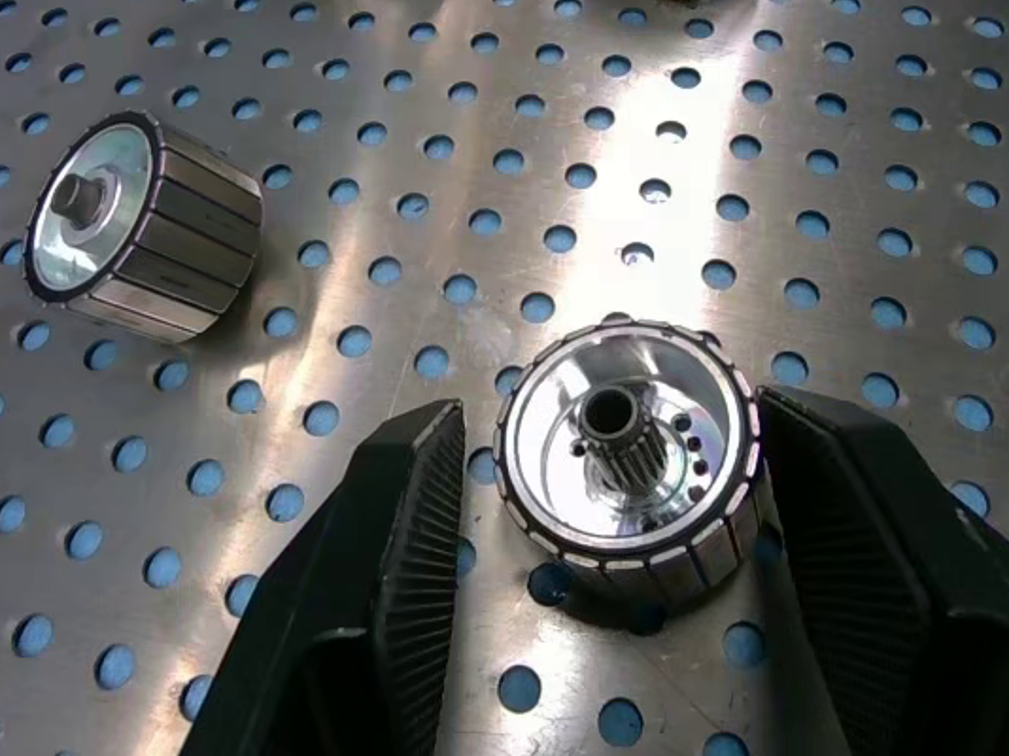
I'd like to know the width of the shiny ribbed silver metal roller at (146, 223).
About 0.036m

